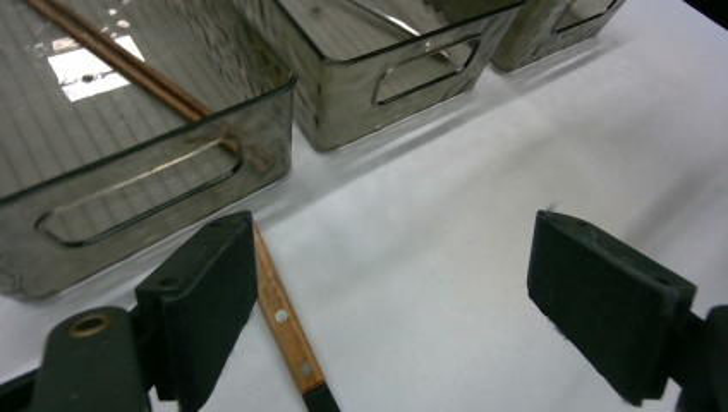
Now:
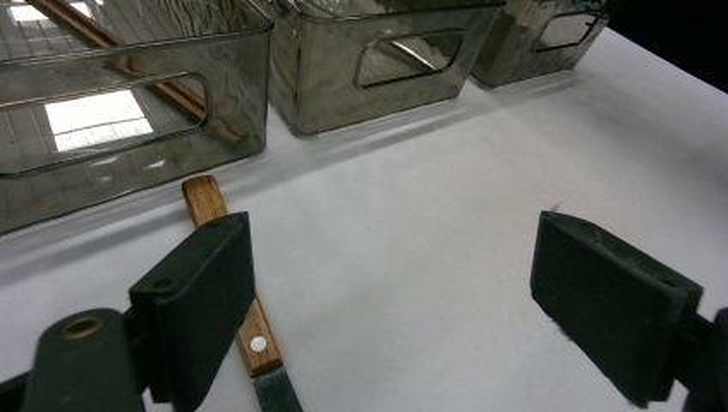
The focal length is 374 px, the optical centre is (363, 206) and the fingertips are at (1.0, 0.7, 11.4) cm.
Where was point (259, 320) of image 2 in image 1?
[303, 346]
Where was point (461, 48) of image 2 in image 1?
[477, 50]
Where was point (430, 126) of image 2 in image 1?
[445, 126]
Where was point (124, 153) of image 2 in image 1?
[176, 204]
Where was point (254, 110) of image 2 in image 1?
[281, 145]
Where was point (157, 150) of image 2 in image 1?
[200, 195]
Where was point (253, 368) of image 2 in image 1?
[303, 388]
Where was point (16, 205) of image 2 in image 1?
[90, 259]
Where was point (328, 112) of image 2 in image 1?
[348, 127]
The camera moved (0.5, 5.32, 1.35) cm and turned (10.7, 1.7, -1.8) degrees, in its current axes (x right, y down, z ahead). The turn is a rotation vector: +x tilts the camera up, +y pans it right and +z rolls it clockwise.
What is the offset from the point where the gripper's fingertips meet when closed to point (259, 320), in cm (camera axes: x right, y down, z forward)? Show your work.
Match in image 1: (303, 346)
Lens distortion: small
Corrected for the turn = (303, 346) rotated by (-10.7, -1.7, 1.8) degrees = (279, 431)
Shift in y = 431 - 320 = 111 px
Pixels from centre = 431 - 206 = 225 px
Depth = (focal length · move down - pixels from centre · move ahead) / shift = (374 · 5.32 - 225 · 1.35) / 111 = (1989.68 - 303.75) / 111 = 1685.93 / 111 = 15.2 cm
Right of the camera = (x - centre x) · depth / focal length = (259 - 363) · 15.2 / 374 = -4.2 cm
Down from the camera = (y - centre y) · depth / focal length = (320 - 206) · 15.2 / 374 = 4.6 cm
From the fingertips = (right, down, depth) - fingertips = (-4.2, 4.6, 15.2) - (1.0, 0.7, 11.4) = (-5.2, 3.9, 3.8) cm
Between the fingers? no
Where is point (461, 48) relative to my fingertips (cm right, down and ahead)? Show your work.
Match in image 1: (477, 50)
Lens distortion: small
Corrected for the turn = (477, 50) rotated by (-10.7, -1.7, 1.8) degrees = (462, 131)
Shift in y = 131 - 48 = 83 px
Pixels from centre = 131 - 206 = -75 px
Depth = (focal length · move down - pixels from centre · move ahead) / shift = (374 · 5.32 - (-75) · 1.35) / 83 = (1989.68 - (-101.25)) / 83 = 2090.93 / 83 = 25.2 cm
Right of the camera = (x - centre x) · depth / focal length = (461 - 363) · 25.2 / 374 = 6.6 cm
Down from the camera = (y - centre y) · depth / focal length = (48 - 206) · 25.2 / 374 = -10.6 cm
From the fingertips = (right, down, depth) - fingertips = (6.6, -10.6, 25.2) - (1.0, 0.7, 11.4) = (5.6, -11.3, 13.8) cm
Between the fingers? no
